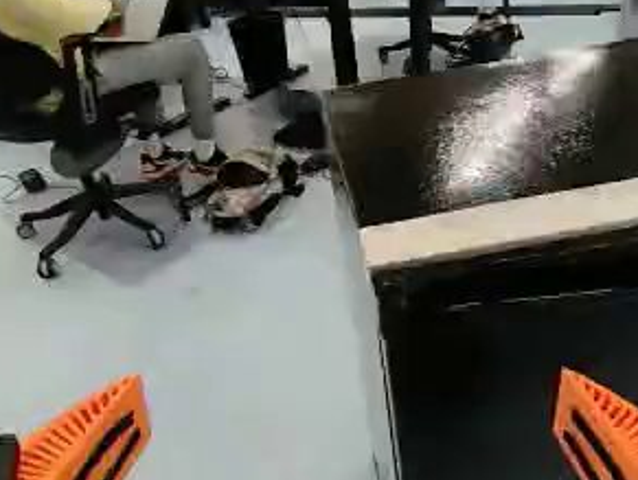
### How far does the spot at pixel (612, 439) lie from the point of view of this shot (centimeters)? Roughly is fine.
About 13 centimeters

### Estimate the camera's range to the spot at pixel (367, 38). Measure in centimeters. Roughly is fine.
About 417 centimeters

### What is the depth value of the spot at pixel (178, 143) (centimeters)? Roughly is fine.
About 273 centimeters

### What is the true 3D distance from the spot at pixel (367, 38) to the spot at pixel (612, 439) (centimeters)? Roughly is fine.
About 436 centimeters

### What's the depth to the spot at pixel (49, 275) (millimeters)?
About 1898 millimeters

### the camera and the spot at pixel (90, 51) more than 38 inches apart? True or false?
True

